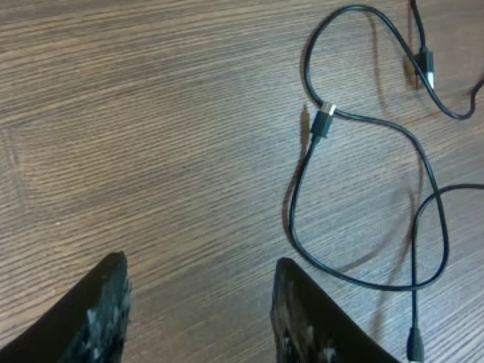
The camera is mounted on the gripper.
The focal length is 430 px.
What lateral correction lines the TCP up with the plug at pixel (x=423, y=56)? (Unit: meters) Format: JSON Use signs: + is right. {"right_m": 0.168}
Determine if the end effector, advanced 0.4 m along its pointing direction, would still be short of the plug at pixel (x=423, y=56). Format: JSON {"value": false}
